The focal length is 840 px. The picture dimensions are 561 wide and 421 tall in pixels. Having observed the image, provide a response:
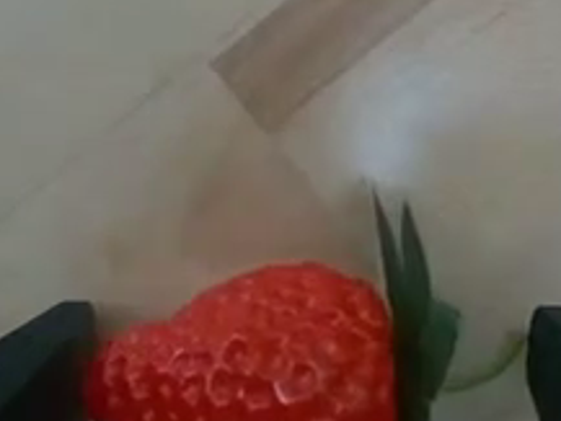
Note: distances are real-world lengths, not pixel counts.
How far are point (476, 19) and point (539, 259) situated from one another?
33 mm

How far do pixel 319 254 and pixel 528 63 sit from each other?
0.118 feet

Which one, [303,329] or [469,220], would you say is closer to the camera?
[303,329]

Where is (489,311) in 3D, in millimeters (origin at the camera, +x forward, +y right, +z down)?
(114, 28, 13)

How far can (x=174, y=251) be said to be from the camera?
0.108m

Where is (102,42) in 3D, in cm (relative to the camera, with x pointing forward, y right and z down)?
(10.1, -2.2, -2.0)

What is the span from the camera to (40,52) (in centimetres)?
10.0

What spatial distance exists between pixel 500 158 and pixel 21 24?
62mm

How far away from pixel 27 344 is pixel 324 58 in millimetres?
49

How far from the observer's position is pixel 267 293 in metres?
0.095

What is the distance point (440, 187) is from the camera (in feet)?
0.358

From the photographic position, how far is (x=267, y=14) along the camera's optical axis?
10.2cm

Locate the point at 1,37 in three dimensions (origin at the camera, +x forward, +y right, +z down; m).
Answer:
(0.099, -0.034, -0.021)

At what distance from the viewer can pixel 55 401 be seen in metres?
0.087

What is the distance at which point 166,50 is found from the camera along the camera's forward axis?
0.102m

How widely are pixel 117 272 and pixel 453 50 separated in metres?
0.051

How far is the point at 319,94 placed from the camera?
10.5 centimetres

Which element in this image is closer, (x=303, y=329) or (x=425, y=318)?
(x=303, y=329)

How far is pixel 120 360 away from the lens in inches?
3.73
